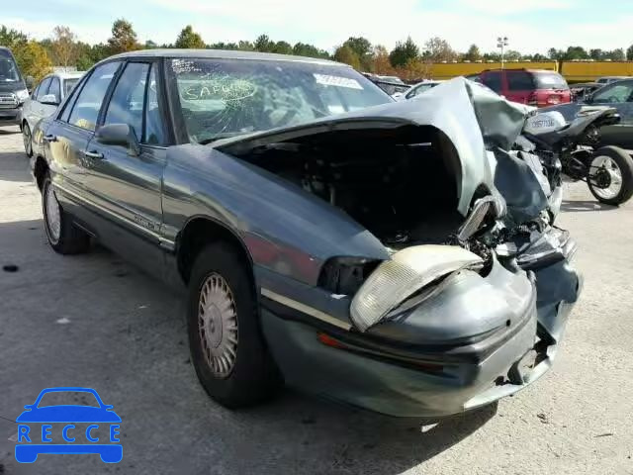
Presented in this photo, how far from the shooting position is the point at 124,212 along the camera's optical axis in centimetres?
371

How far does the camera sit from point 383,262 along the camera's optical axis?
2.27m

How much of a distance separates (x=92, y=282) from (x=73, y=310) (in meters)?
0.57

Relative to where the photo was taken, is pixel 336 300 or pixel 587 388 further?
pixel 587 388

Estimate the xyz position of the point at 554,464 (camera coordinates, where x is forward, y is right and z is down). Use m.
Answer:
(2.54, 0.98, 0.93)

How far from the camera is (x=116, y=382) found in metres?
3.13

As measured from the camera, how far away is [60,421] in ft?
9.21

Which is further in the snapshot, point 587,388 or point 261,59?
point 261,59

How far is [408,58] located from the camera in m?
48.5

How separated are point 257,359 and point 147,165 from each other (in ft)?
4.47

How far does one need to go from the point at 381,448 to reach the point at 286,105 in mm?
2082

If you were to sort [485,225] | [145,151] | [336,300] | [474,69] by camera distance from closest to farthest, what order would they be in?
[336,300]
[485,225]
[145,151]
[474,69]

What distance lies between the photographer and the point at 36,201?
25.0ft

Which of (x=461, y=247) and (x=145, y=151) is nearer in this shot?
(x=461, y=247)

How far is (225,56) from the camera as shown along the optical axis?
388cm

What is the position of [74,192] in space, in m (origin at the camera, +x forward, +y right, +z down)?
(4.54, -1.77, -0.33)

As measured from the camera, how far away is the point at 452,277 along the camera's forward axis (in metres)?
2.32

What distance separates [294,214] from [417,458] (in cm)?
113

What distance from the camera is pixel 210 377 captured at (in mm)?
2893

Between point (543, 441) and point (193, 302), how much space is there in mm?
1719

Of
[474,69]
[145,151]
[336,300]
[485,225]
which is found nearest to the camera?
[336,300]

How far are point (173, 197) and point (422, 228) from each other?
49.8 inches

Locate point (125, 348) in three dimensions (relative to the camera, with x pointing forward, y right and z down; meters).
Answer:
(3.51, -1.09, 0.63)
